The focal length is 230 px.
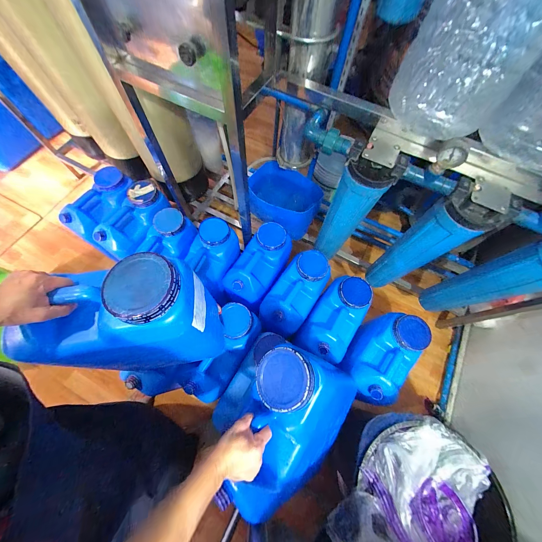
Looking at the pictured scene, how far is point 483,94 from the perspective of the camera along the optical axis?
41.9cm

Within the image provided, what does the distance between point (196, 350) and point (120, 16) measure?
735 millimetres

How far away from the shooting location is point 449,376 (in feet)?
3.785

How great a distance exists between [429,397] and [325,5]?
1.538m

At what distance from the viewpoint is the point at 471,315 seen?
1.086 meters

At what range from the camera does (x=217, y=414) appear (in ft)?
2.417

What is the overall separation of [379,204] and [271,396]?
1412mm

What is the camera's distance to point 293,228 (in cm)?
114.7

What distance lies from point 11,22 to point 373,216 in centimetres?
181.9

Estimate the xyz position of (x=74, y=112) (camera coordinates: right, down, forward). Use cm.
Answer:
(-90.0, -72.6, 106.4)

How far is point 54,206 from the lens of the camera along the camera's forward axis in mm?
1535

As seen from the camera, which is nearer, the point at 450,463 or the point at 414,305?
the point at 450,463

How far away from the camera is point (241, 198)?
107.7 cm

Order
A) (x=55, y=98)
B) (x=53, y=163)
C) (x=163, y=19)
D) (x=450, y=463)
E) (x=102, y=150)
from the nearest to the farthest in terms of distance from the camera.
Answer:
(x=163, y=19) → (x=450, y=463) → (x=55, y=98) → (x=102, y=150) → (x=53, y=163)

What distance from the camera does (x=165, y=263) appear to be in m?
0.398

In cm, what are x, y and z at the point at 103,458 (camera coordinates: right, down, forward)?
(-29.2, 32.9, 40.5)

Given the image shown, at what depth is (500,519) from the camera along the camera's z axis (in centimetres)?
56.2

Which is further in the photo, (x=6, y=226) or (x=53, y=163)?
(x=53, y=163)

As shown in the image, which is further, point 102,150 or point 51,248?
point 51,248

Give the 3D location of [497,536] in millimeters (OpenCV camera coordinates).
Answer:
(538, 630, 551)

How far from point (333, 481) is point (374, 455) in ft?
1.748

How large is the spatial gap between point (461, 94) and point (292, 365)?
60.0cm

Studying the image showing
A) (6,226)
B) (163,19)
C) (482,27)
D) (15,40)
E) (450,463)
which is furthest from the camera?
(6,226)
